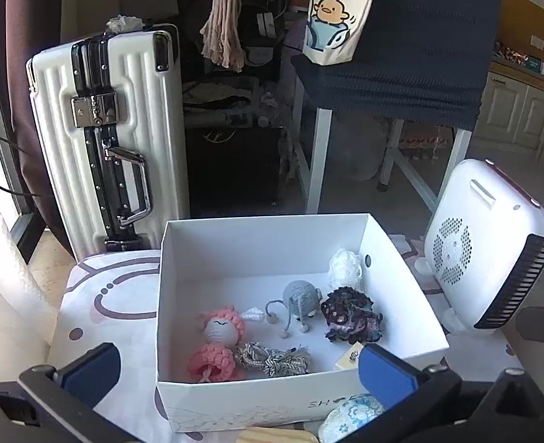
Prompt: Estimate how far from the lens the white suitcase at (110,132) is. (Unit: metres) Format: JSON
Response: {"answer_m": 0.504}

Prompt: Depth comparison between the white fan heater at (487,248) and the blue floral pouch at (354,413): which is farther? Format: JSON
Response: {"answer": "white fan heater"}

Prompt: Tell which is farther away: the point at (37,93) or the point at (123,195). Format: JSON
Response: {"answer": "point at (123,195)"}

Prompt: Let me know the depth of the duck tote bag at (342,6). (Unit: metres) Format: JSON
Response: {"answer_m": 0.524}

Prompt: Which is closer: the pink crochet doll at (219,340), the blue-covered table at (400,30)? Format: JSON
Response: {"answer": "pink crochet doll"}

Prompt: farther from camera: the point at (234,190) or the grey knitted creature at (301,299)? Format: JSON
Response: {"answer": "point at (234,190)"}

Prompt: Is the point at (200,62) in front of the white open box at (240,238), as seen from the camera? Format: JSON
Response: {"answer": false}

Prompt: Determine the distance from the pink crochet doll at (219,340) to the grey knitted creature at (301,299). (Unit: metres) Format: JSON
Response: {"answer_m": 0.127}

